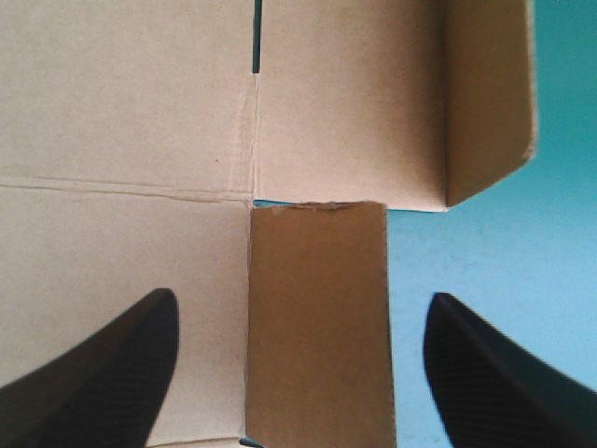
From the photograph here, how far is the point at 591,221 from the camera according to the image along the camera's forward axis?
0.283 metres

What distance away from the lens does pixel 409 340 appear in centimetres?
23.0

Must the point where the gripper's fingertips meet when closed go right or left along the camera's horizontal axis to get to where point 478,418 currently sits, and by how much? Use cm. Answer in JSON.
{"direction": "right", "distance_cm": 3.4}

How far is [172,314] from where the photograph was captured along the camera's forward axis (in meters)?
0.115

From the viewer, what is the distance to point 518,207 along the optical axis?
0.263m

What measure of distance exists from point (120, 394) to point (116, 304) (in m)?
0.108

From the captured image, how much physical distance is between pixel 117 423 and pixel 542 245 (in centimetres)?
25.1

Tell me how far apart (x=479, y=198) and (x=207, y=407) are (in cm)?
17.4

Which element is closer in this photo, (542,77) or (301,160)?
(301,160)

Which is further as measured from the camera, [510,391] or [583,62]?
[583,62]

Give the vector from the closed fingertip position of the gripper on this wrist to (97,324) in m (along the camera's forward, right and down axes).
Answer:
(0.062, -0.081, 0.016)

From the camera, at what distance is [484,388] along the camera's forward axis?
0.291 ft

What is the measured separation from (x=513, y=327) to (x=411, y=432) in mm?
81

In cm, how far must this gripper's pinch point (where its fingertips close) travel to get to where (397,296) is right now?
12.0

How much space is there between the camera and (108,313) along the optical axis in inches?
7.32

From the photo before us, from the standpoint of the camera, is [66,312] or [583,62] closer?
[66,312]

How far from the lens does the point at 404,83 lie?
0.249 metres

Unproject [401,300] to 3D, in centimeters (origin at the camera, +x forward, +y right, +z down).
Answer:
(23.1, 5.2, 4.9)

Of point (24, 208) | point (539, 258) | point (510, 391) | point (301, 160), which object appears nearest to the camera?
point (510, 391)

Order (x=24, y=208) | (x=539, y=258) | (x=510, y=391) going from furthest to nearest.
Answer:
(x=539, y=258)
(x=24, y=208)
(x=510, y=391)

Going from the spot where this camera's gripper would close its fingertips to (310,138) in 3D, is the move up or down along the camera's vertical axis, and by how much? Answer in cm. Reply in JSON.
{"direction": "up", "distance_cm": 6.3}

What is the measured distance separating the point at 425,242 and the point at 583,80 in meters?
0.159

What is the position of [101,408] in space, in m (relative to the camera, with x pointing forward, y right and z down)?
(0.079, -0.033, 0.035)

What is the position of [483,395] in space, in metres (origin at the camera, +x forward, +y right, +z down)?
(0.089, 0.036, 0.037)

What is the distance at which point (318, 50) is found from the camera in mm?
233

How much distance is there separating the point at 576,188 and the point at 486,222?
0.072 meters

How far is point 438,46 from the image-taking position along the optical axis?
261 millimetres
